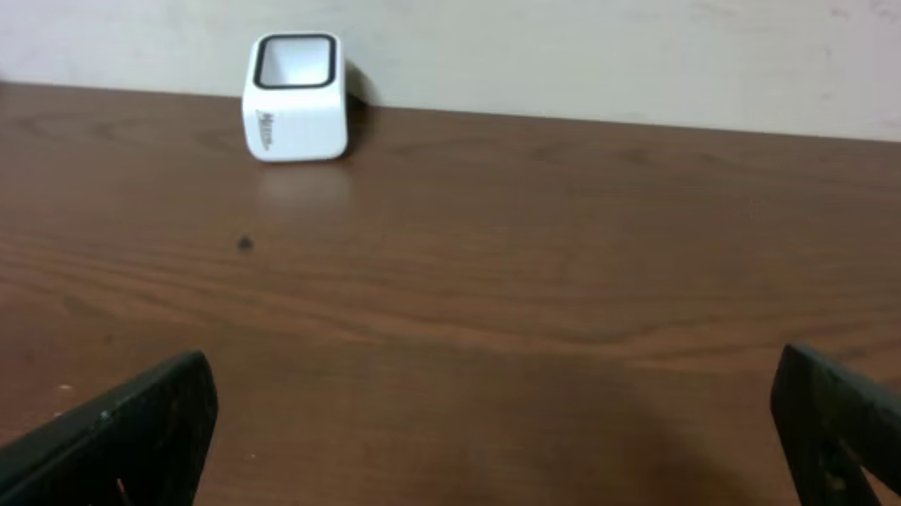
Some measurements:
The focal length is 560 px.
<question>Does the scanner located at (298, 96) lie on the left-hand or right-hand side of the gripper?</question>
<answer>left</answer>
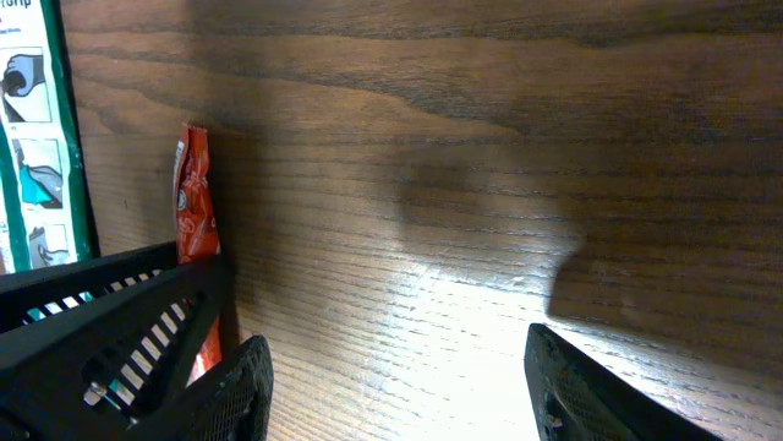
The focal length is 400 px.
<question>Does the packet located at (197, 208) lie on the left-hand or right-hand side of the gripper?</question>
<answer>left</answer>
